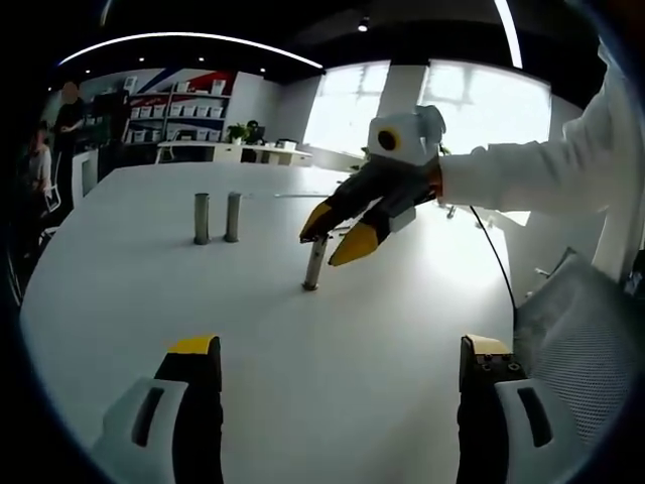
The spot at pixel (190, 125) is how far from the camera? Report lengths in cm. The spot at pixel (190, 125) is at a depth of 349.7 centimeters.
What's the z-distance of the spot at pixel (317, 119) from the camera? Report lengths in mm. Looking through the camera, the spot at pixel (317, 119) is about 3795 millimeters away.
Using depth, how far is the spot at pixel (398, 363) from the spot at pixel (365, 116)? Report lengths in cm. The actual distance between the spot at pixel (398, 363) and the spot at pixel (365, 116) is close to 364.2 centimeters.
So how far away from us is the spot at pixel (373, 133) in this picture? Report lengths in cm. The spot at pixel (373, 133) lies at roughly 20.9 centimeters from the camera.
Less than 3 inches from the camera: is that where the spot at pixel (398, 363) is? No.
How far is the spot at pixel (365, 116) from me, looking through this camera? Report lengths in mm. In this image, the depth of the spot at pixel (365, 116) is roughly 3015 millimeters.
